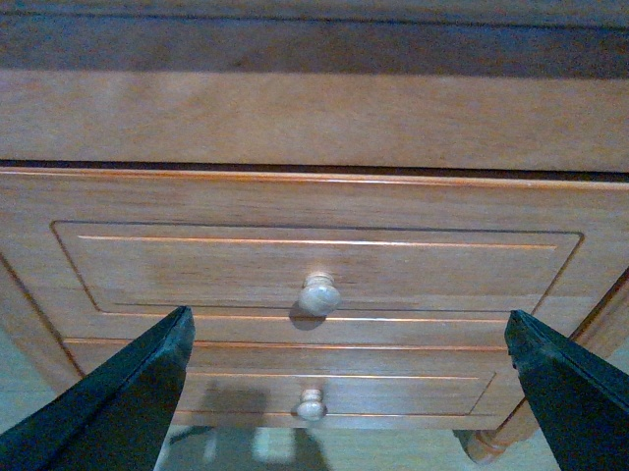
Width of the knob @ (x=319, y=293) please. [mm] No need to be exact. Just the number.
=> 25
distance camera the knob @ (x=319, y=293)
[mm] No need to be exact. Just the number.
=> 227
